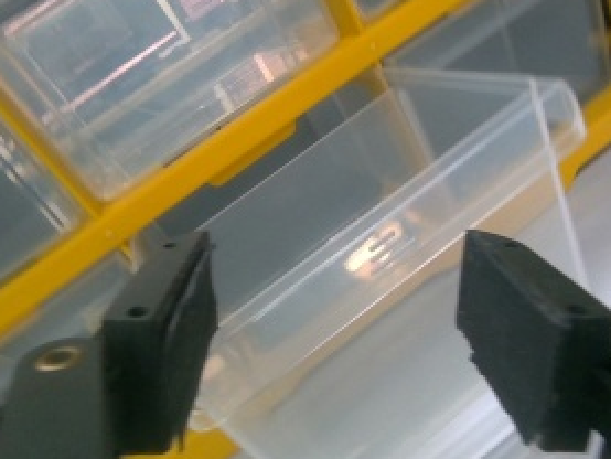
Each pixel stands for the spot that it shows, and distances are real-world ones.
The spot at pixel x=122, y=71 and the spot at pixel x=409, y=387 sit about 16 cm from each other.
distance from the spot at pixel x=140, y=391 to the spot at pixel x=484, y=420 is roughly 14 cm
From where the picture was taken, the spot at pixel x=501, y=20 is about 20 cm away.
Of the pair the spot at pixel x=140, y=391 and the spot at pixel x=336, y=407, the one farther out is the spot at pixel x=336, y=407.
